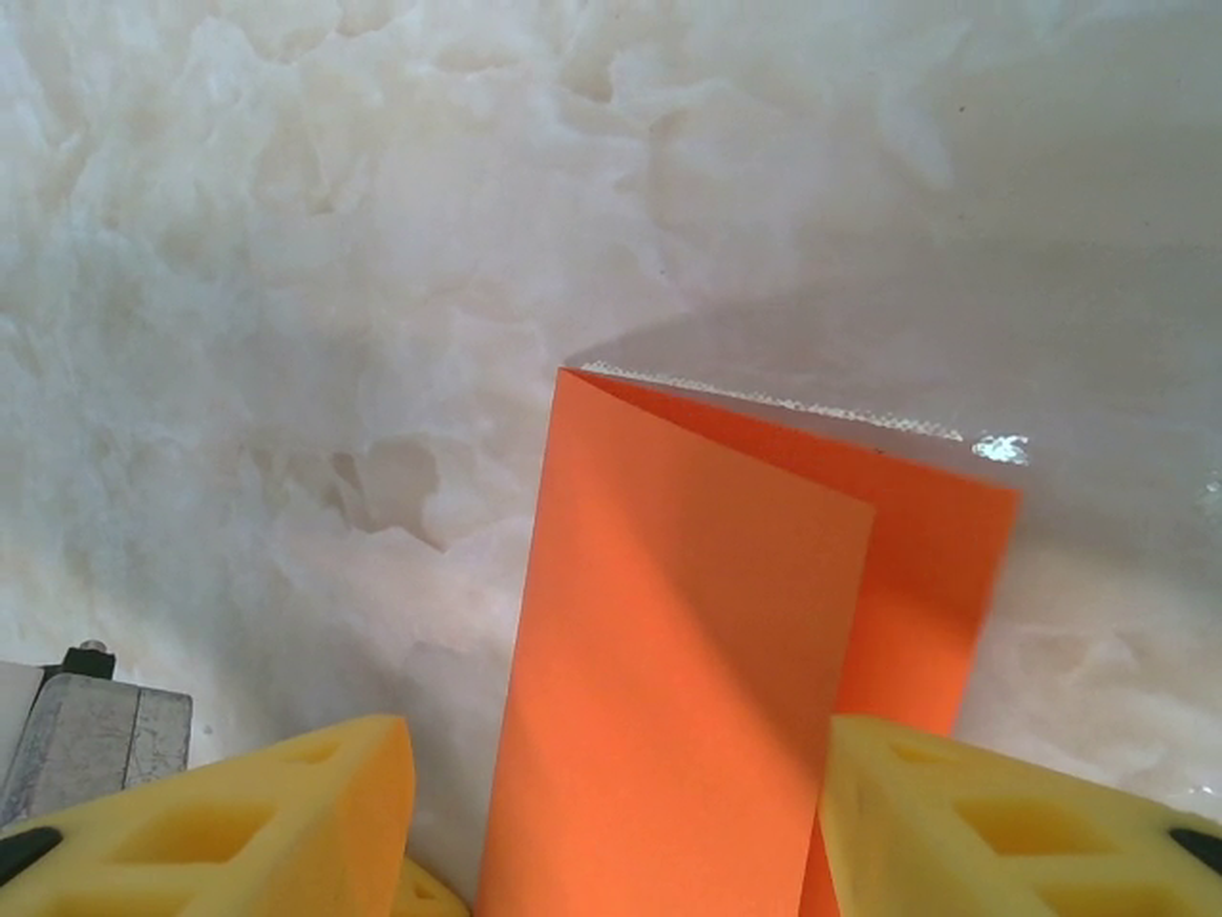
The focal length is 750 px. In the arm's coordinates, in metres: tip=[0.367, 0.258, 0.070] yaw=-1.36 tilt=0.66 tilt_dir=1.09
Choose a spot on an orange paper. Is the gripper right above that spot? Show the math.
Orange paper: pixel (745, 577)
Where the gripper would land: (760, 644)
Error right in the picture ~ -0.004 m
Error up in the picture ~ 0.012 m
Picture right, in the arm's axes = (cos(yaw), sin(yaw)) = (cos(-1.36), sin(-1.36)) = (0.209, -0.978)
Picture up, in the arm's axes = (-sin(yaw), cos(yaw)) = (0.978, 0.209)
Move = error right * picture right + error up * picture up = -0.004 * (0.209, -0.978) + 0.012 * (0.978, 0.209) = (0.011, 0.006) m
New position = tip + move = (0.367, 0.258) + (0.011, 0.006) = (0.378, 0.264) m
Length of the move = sqrt(0.011**2 + 0.006**2) = 0.013 m
Lined up (within 0.02 m)? 0.013 < 0.02, so yes
